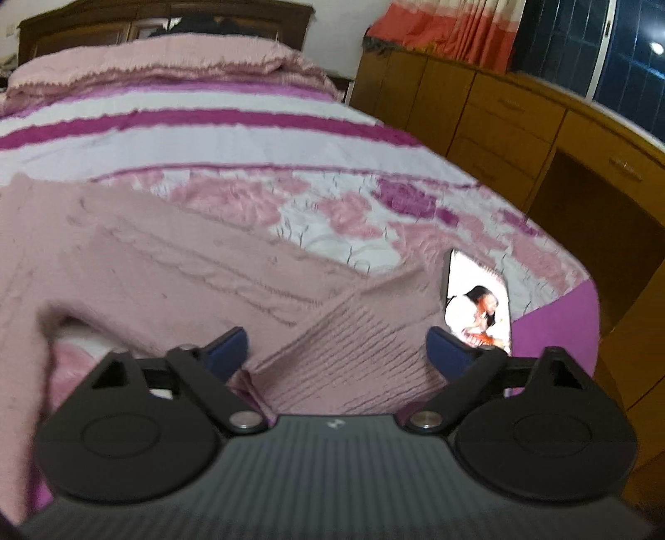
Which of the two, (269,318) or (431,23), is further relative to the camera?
(431,23)

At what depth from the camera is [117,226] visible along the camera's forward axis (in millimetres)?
198

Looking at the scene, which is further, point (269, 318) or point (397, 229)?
point (397, 229)

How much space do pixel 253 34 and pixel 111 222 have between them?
170.2cm

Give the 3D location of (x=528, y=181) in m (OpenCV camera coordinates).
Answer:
(0.760, -0.297, 1.032)

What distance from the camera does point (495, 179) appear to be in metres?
1.177

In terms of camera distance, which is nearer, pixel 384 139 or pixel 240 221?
pixel 240 221

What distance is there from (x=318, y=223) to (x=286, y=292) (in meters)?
0.100

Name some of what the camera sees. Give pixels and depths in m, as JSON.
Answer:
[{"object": "lit phone", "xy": [478, 308], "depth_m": 0.232}]

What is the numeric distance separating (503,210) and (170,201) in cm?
48.0

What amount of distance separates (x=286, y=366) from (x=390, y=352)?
49mm

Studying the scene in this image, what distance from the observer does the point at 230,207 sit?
0.270 metres

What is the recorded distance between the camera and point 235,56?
3.176ft

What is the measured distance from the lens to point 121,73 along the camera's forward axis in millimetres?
716

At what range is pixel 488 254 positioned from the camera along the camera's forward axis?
0.315 metres

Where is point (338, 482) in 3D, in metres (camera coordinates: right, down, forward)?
(0.000, 0.036, 0.040)

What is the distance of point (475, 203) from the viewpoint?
1.467ft

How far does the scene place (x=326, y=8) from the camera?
1.641 metres
